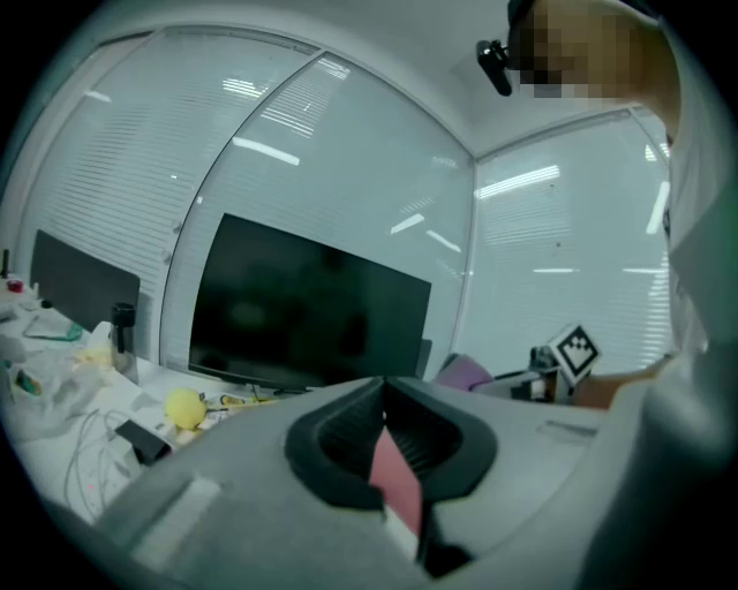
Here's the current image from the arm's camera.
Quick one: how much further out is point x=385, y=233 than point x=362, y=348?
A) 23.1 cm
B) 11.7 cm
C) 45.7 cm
A
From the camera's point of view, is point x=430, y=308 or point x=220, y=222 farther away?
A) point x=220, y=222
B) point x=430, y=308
B
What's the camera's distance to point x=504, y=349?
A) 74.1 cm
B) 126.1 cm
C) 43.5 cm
A
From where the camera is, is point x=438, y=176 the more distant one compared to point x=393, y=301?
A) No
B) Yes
B
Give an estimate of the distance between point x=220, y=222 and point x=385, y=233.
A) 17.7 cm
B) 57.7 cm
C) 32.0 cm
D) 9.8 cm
B
